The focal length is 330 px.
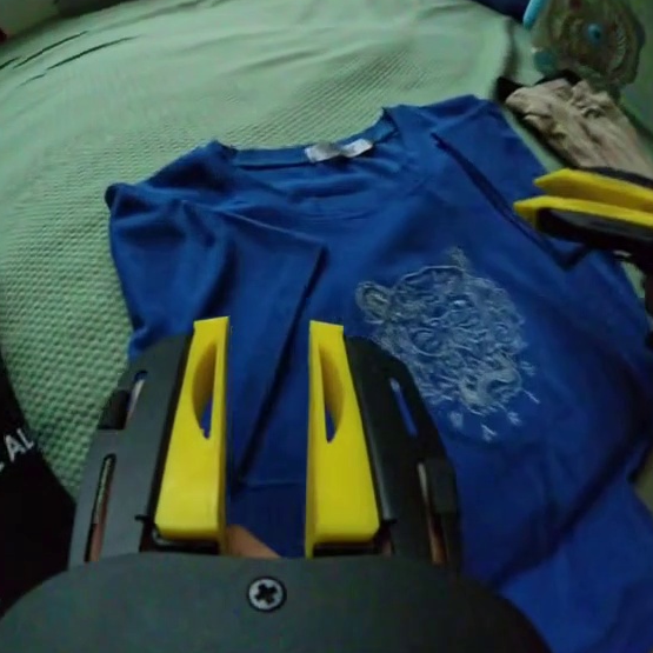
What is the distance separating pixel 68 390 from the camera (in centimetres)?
20.9

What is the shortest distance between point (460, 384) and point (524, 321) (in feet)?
0.34

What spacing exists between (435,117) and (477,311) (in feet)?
0.94

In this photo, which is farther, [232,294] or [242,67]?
[242,67]

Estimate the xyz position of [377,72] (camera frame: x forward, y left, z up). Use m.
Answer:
(0.459, -0.099, 0.417)

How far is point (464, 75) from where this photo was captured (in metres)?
0.50

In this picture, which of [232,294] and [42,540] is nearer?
[42,540]

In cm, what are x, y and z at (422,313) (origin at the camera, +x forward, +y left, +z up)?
(28.1, -8.3, 1.2)

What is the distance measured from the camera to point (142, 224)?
258mm

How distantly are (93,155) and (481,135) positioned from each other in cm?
49.2

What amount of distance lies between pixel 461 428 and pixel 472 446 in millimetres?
17

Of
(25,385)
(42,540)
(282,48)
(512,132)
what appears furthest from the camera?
(282,48)

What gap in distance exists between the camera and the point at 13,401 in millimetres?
153

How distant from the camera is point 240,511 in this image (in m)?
0.20

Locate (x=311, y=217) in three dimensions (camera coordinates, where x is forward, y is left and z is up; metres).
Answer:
(0.300, 0.012, 0.102)

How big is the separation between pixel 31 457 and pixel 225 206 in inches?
10.20

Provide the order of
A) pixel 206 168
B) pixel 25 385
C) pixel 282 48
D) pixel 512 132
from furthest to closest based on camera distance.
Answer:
pixel 282 48
pixel 512 132
pixel 206 168
pixel 25 385

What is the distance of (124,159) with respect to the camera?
1.020 feet

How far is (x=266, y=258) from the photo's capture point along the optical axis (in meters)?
0.27

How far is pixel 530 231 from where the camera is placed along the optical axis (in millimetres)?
343

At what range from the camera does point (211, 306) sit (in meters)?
0.24

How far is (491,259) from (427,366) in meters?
0.14

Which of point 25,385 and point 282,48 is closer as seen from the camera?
point 25,385
